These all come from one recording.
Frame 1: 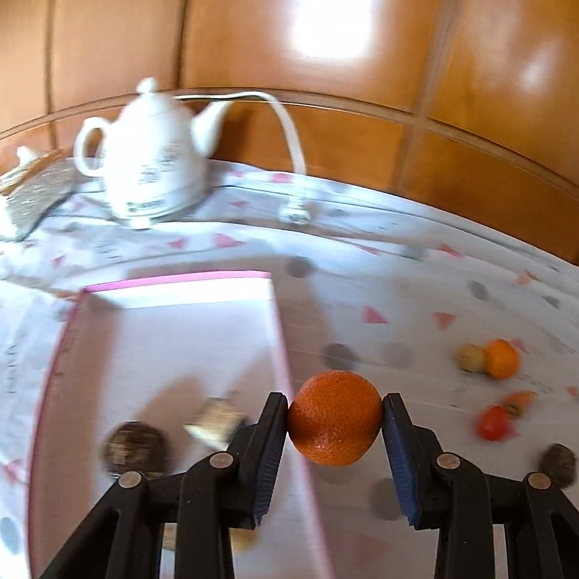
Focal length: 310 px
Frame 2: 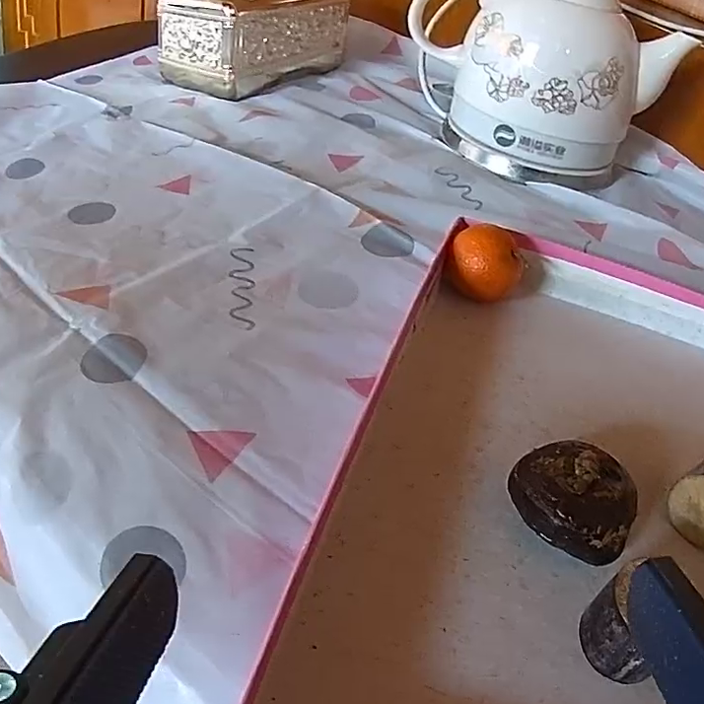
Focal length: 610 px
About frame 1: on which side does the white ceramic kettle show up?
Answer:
Left
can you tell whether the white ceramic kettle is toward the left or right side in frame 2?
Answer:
Right
